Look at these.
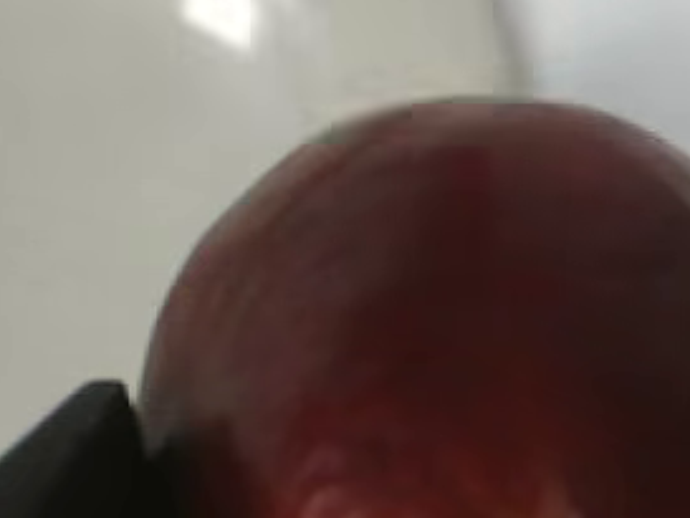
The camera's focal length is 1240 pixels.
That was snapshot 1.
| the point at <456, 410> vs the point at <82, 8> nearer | The point at <456, 410>. |
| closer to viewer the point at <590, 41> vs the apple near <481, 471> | The apple near <481, 471>. |
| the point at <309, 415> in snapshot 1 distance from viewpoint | 100 mm. |
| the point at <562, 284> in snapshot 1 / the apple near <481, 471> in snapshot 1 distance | 18 mm. |
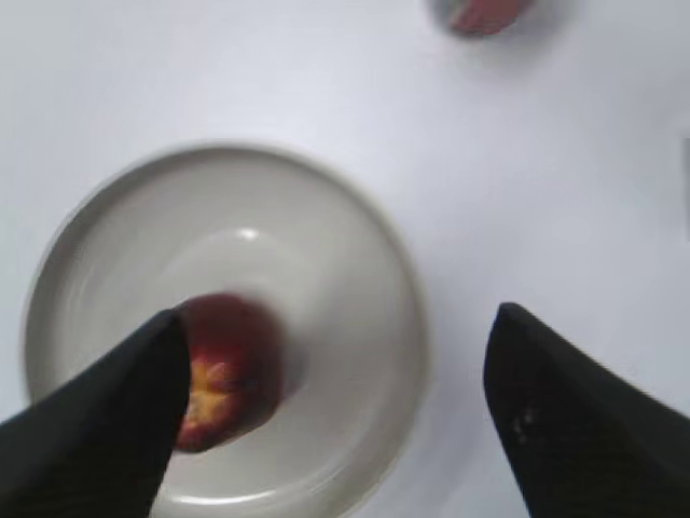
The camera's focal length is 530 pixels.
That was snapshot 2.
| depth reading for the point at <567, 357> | 96 mm. |
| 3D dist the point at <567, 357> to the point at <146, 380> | 75 mm. |
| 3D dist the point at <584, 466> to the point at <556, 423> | 10 mm. |
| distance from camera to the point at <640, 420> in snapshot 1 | 98 mm. |
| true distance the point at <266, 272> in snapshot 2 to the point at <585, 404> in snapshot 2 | 210 mm. |
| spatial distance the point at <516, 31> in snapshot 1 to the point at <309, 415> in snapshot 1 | 153 mm. |
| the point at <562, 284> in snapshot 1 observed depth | 103 mm. |
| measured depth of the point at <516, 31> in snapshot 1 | 238 mm. |
